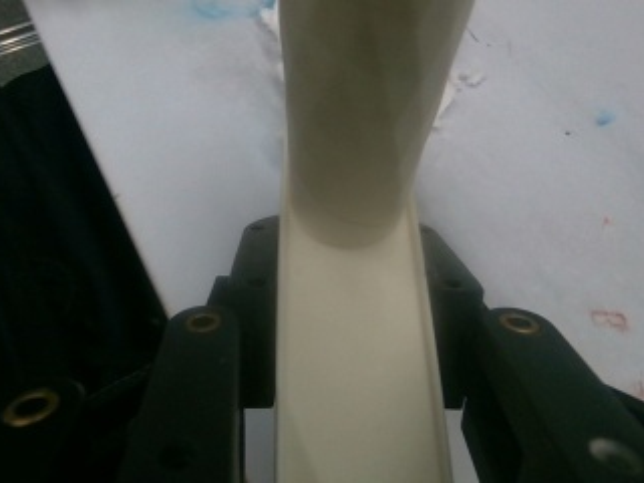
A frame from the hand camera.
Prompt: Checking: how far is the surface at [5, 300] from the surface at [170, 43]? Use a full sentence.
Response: As the crow flies, the surface at [5, 300] to the surface at [170, 43] is 0.150 metres.

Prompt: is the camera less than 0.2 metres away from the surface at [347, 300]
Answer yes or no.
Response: Yes.

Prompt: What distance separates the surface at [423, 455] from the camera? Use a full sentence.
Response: The camera sees the surface at [423, 455] at a depth of 0.068 metres.

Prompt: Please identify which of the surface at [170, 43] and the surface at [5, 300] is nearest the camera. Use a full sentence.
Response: Between the surface at [5, 300] and the surface at [170, 43], the nearer to the camera turns out to be the surface at [5, 300].

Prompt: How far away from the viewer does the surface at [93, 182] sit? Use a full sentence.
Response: In this image, the depth of the surface at [93, 182] is roughly 0.234 metres.

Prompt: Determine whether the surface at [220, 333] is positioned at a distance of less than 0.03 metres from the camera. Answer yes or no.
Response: No.

